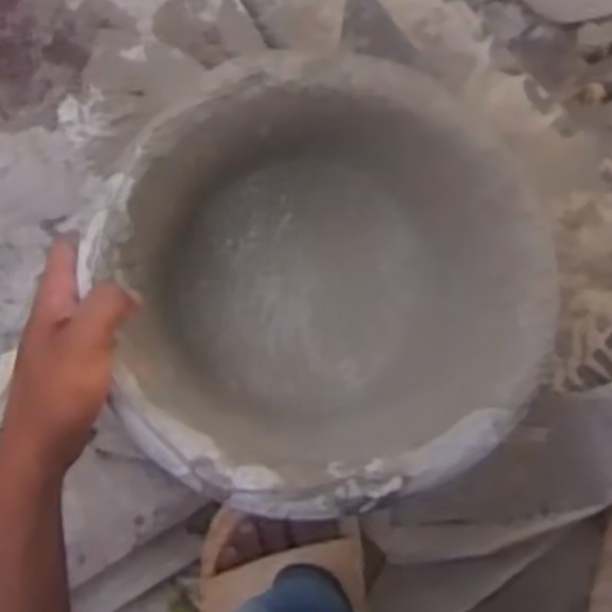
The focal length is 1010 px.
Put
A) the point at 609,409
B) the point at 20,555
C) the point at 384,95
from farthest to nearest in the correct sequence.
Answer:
1. the point at 609,409
2. the point at 384,95
3. the point at 20,555

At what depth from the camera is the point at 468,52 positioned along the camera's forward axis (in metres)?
0.750

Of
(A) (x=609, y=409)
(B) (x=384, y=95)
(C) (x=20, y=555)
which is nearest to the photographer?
(C) (x=20, y=555)

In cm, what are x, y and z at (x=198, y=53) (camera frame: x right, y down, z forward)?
(-7.6, -17.8, 70.2)

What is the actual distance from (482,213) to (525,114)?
220 mm

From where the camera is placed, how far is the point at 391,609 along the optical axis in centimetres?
71.8

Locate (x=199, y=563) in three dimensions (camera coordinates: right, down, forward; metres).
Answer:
(-0.074, 0.177, 0.706)

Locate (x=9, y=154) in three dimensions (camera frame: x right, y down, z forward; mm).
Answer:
(-204, -104, 682)

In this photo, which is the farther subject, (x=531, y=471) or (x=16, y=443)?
(x=531, y=471)

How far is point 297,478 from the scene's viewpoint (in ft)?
1.832

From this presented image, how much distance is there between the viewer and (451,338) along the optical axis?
23.69 inches

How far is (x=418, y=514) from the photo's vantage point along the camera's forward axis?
723 mm

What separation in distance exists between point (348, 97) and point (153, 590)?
365 mm

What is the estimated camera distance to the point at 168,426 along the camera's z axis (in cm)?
56.0

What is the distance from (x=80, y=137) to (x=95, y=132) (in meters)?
0.011

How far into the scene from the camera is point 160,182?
57.6cm

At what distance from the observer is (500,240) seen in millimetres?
568

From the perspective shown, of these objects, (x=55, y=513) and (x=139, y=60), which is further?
(x=139, y=60)

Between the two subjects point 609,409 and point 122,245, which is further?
point 609,409

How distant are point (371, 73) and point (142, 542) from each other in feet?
1.176

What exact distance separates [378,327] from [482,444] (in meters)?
0.109

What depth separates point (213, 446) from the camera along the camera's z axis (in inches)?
22.23

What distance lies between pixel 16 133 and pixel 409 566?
1.333ft
